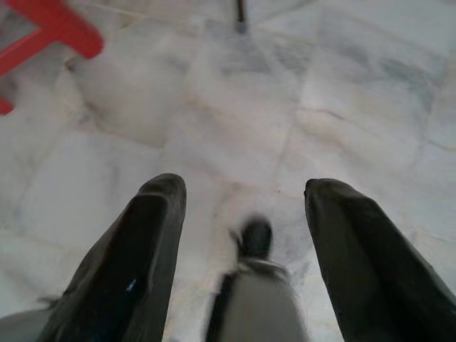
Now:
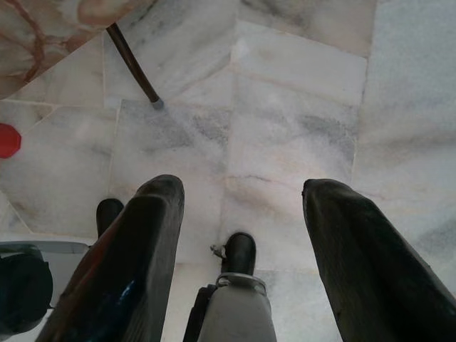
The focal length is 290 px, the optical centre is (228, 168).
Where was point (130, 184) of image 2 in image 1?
[201, 99]
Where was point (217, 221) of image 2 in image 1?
[282, 149]
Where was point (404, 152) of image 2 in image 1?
out of view
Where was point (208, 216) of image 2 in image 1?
[273, 143]
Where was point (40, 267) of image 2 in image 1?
moved
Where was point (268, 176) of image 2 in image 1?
[340, 113]
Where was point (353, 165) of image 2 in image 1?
[430, 116]
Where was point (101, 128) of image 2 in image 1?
[182, 43]
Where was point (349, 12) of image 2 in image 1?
out of view
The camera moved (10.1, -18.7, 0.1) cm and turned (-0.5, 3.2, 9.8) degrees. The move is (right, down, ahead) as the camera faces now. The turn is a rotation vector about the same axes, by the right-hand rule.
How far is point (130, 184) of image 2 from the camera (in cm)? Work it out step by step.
Same point in image 1: (201, 99)
Lens distortion: small
Corrected for the turn = (201, 99) rotated by (0.5, -3.2, -9.8) degrees = (173, 103)
Disparity in y = 103 − 184 = -81 px
Pixels from centre = 103 − 168 = -65 px
Depth = (focal length × move down − pixels from centre × move ahead) / disparity = (290 × (-18.7) − (-65) × 0.1) / (-81) = (-5423 − (-6.5)) / (-81) = -5416.5 / (-81) = 66.9 cm
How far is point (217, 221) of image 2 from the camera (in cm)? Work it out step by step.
Same point in image 1: (282, 149)
Lens distortion: small
Corrected for the turn = (282, 149) rotated by (0.5, -3.2, -9.8) degrees = (261, 139)
Disparity in y = 139 − 221 = -82 px
Pixels from centre = 139 − 168 = -29 px
Depth = (focal length × move down − pixels from centre × move ahead) / disparity = (290 × (-18.7) − (-29) × 0.1) / (-82) = (-5423 − (-2.9)) / (-82) = -5420.1 / (-82) = 66.1 cm
